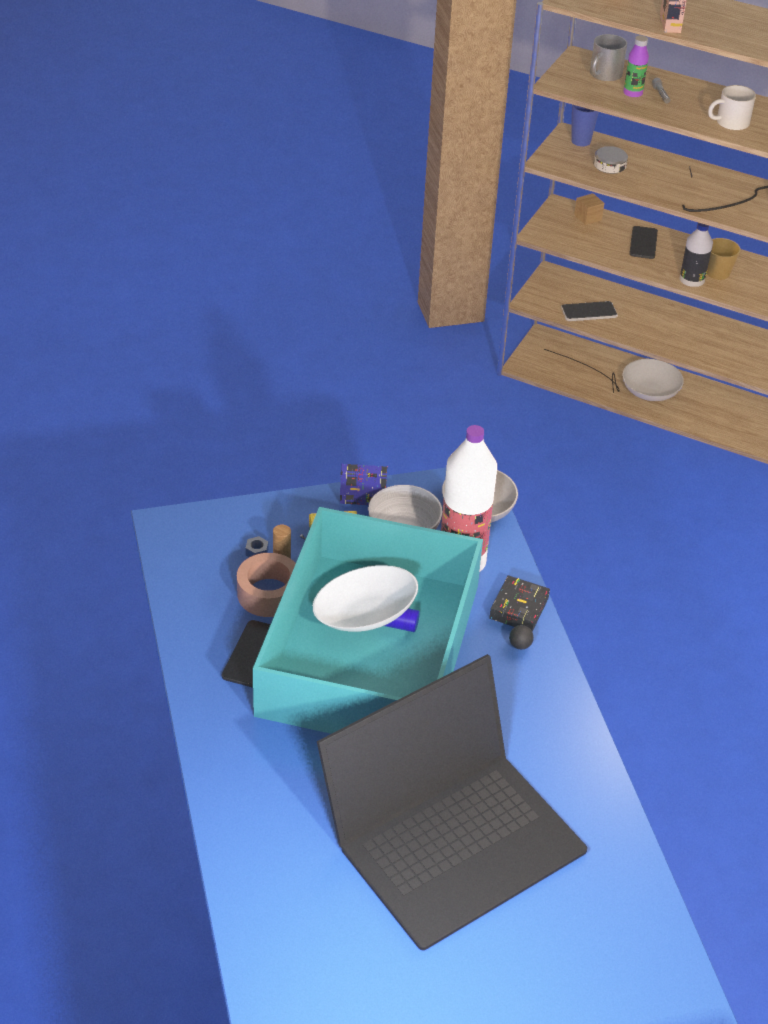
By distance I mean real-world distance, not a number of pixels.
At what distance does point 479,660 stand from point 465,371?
7.218ft

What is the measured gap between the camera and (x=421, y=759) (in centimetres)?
255.1

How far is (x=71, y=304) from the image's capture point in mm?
4824

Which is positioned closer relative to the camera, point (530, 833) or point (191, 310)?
point (530, 833)

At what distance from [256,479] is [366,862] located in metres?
1.929

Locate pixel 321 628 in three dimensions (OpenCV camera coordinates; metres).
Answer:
(-0.110, 0.205, 2.858)

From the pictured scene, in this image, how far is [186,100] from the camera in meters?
5.721

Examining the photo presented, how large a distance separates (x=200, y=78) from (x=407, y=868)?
4015 millimetres

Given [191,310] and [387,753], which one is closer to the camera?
[387,753]

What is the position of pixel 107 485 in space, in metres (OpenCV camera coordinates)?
(-0.724, -0.069, 4.254)

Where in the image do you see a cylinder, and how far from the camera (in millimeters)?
[282,540], 2929 millimeters

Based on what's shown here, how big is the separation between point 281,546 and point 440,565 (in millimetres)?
289

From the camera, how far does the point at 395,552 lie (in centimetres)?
293.4

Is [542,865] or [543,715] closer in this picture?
[542,865]

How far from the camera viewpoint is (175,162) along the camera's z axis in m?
5.421

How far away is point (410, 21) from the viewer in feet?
19.835

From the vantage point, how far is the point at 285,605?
2.751 meters

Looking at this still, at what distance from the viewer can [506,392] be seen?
4.600 metres
